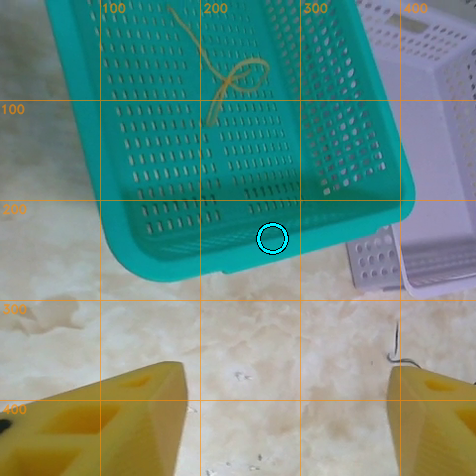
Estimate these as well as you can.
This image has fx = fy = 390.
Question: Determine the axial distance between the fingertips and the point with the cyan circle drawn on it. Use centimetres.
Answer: The point with the cyan circle drawn on it lies ahead of the gripper tips, along the gripper axis, by 17.5 centimetres.

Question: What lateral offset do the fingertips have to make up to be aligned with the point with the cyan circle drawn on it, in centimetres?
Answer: The lateral shift required before the jaws line up with the point with the cyan circle drawn on it is 1.1 centimetres to the left.

